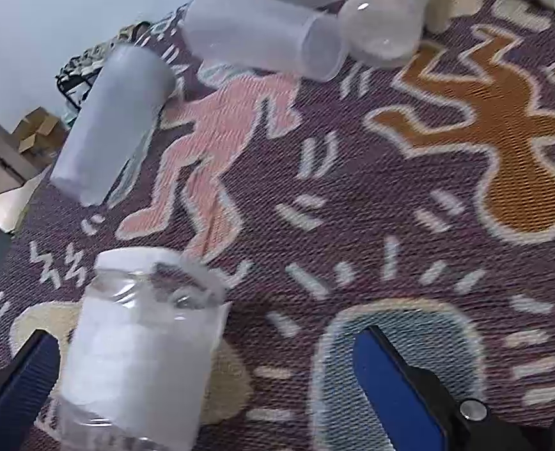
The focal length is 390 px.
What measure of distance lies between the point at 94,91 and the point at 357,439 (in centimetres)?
36.9

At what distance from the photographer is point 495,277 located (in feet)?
0.531

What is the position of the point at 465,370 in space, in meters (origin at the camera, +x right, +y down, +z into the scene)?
(0.083, 0.060, 0.146)

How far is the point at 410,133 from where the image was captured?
0.757ft

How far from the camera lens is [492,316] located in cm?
15.3

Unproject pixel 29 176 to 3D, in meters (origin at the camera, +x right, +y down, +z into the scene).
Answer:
(-1.871, -0.376, 2.551)

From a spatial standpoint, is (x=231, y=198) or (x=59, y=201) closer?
(x=231, y=198)

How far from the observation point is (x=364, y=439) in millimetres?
148

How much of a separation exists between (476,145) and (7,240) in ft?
5.266

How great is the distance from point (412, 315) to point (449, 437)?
10.5 centimetres

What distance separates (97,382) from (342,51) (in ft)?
0.932

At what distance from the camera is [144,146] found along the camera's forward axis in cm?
37.0

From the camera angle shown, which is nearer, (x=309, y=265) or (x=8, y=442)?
(x=8, y=442)

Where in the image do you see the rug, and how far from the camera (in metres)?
[461,229], 0.184 metres

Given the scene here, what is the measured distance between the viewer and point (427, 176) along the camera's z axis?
0.209m

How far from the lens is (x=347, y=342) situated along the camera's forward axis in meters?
0.177

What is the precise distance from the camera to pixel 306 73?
293mm

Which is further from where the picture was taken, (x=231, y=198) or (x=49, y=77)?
(x=49, y=77)
